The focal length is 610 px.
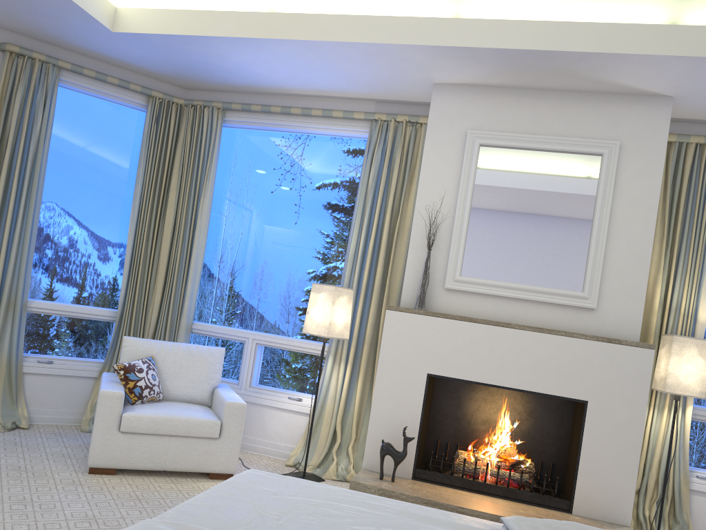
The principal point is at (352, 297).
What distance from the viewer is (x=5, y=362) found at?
12.9ft

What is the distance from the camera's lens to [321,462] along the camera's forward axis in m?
3.94

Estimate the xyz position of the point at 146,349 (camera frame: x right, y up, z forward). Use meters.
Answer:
(-1.27, -0.32, 3.74)

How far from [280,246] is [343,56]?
139 cm

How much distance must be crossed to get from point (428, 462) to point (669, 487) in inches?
54.8

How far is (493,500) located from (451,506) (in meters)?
0.33

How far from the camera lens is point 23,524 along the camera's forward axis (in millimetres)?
2492

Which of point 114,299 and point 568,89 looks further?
point 114,299

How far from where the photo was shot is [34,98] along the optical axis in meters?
3.95

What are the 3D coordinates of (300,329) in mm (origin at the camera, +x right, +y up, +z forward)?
(-365, -222, 4276)

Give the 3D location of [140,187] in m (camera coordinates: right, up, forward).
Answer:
(-1.51, 0.78, 4.34)

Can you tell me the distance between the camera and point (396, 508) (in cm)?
176

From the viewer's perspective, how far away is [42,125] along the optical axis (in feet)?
13.0

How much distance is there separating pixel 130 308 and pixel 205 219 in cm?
82

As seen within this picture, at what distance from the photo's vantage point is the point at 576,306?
11.1 feet

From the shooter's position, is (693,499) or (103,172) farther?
(103,172)

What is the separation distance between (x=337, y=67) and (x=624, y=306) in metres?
2.16

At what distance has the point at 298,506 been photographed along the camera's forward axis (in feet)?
5.44

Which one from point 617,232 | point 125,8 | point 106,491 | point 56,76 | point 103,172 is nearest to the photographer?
point 106,491

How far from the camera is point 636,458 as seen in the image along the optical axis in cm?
321

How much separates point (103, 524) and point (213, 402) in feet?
4.14

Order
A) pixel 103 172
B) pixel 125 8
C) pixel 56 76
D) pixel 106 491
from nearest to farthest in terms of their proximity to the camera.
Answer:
1. pixel 106 491
2. pixel 125 8
3. pixel 56 76
4. pixel 103 172

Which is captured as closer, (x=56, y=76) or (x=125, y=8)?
(x=125, y=8)
